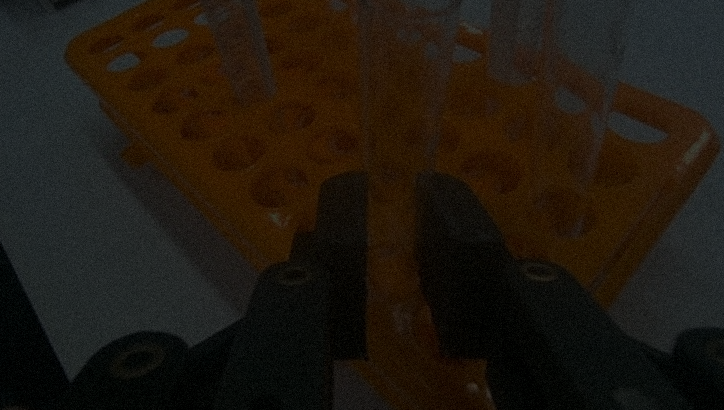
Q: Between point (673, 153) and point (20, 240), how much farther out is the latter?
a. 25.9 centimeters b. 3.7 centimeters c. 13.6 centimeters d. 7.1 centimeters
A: d.
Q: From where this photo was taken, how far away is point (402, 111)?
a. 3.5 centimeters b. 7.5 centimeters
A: b.
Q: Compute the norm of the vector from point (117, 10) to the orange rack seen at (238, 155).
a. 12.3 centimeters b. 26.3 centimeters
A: b.
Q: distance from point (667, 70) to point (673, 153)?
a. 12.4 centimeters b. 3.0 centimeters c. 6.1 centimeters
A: a.
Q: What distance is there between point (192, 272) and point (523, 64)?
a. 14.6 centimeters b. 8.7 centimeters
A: a.
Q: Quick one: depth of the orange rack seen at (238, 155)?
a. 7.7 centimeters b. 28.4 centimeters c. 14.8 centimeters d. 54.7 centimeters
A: c.
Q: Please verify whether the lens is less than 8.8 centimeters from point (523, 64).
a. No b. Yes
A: a.
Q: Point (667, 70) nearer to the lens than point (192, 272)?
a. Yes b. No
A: b.
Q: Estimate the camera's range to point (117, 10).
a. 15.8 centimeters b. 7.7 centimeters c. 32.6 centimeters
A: c.
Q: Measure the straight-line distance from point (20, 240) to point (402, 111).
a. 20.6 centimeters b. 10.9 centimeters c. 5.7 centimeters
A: a.
